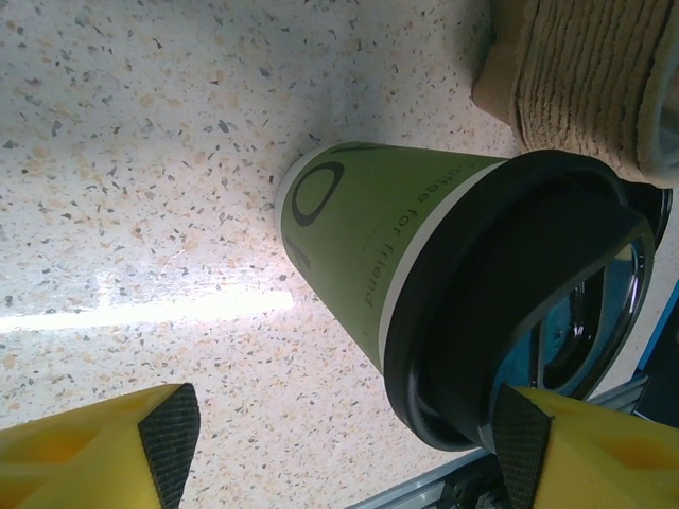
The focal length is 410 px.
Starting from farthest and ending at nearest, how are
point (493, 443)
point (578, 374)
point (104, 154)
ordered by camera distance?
1. point (104, 154)
2. point (578, 374)
3. point (493, 443)

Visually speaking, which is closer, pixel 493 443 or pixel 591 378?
pixel 493 443

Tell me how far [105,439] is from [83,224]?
0.342ft

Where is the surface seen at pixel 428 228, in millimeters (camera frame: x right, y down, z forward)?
(21, -6, 97)

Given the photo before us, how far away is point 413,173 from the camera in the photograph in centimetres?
11.8

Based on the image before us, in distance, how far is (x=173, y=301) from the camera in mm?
174

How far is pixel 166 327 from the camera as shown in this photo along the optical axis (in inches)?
6.92

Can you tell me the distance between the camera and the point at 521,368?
95mm

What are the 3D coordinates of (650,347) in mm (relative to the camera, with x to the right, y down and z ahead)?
(442, 133, 580)

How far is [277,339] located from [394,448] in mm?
154

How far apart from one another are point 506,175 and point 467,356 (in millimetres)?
42

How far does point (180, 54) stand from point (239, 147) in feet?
0.12

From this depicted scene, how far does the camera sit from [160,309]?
17.2 centimetres

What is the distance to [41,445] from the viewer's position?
6.7cm

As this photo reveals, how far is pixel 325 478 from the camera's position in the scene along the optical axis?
10.76 inches

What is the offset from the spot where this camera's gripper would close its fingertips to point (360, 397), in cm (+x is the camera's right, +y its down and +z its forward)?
(1.2, 5.7, 16.9)

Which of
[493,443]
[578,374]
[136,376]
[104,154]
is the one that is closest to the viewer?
[493,443]

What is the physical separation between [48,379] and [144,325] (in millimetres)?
39

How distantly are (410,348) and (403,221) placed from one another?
3.2cm

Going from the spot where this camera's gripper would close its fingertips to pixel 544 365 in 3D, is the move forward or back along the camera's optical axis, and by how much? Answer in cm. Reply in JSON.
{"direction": "forward", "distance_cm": 1.8}

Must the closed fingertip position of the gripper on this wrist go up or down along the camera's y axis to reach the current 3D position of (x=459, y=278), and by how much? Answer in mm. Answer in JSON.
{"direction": "up", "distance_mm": 29}

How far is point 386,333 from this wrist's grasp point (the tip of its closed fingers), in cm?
1.9

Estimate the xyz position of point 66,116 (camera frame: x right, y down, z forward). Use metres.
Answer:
(-0.088, -0.044, 0.132)

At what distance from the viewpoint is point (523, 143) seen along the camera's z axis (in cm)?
18.4

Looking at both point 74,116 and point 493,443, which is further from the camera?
point 74,116

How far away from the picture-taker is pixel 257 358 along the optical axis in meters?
0.21
